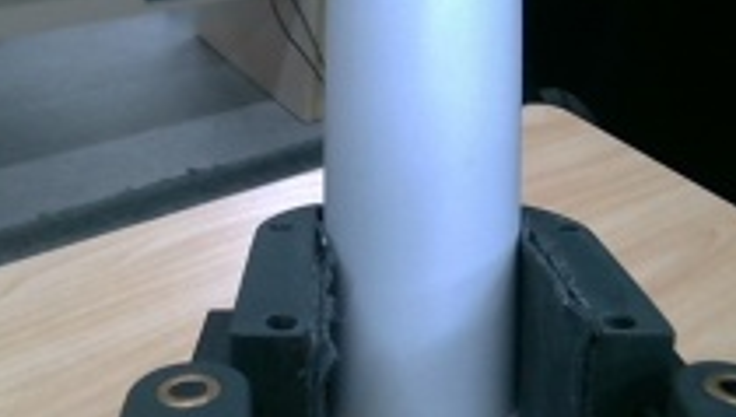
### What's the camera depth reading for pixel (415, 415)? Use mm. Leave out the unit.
89

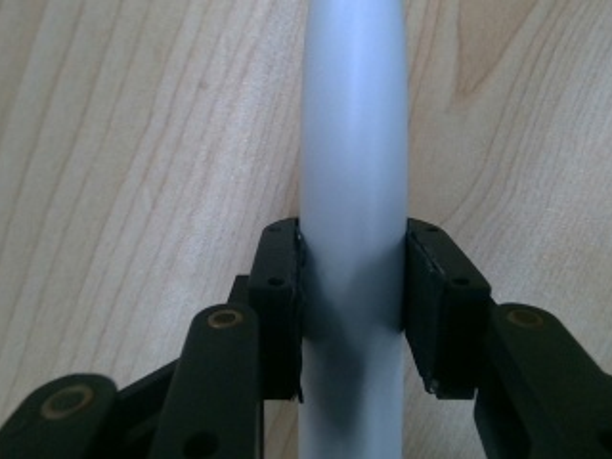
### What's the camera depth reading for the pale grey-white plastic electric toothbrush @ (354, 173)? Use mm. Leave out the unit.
81

